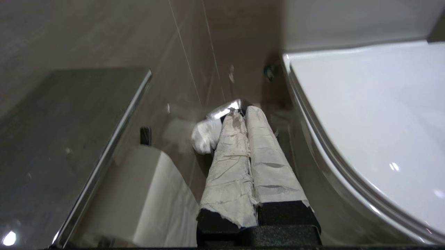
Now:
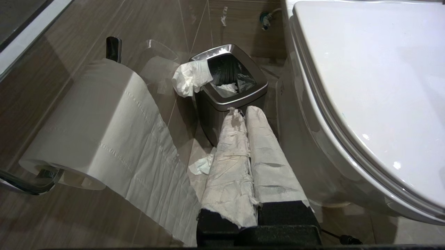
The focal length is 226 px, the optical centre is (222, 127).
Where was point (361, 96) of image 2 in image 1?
[362, 138]
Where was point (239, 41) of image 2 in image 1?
[247, 93]
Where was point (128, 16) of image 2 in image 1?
[152, 99]
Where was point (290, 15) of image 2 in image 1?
[288, 71]
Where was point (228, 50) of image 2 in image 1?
[238, 105]
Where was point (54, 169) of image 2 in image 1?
[108, 240]
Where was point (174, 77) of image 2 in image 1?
[192, 137]
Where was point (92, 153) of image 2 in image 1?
[135, 224]
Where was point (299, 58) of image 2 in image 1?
[301, 108]
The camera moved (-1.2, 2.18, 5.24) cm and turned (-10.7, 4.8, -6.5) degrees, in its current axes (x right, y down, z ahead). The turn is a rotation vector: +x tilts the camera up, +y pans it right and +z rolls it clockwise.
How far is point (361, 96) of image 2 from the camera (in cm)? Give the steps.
Same point in image 1: (362, 138)
Lens distortion: small
Corrected for the turn = (362, 138) rotated by (10.7, -4.8, 6.5) degrees = (338, 110)
Shift in x = 338 - 361 = -23 px
Pixels from centre = 338 - 222 = 116 px
Depth = (focal length * move right - pixels from centre * move ahead) / shift = (226 * (-1.2) - 116 * 5.24) / (-23) = (-271.2 - 607.84) / (-23) = -879.04 / (-23) = 38.2 cm
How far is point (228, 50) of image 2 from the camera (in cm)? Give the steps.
Same point in image 1: (238, 105)
Lens distortion: small
Corrected for the turn = (238, 105) rotated by (10.7, -4.8, 6.5) degrees = (224, 62)
Shift in y = 62 - 50 = 12 px
Pixels from centre = 62 - 127 = -65 px
Depth = (focal length * move down - pixels from centre * move ahead) / shift = (226 * 2.18 - (-65) * 5.24) / 12 = (492.68 - (-340.6)) / 12 = 833.28 / 12 = 69.4 cm
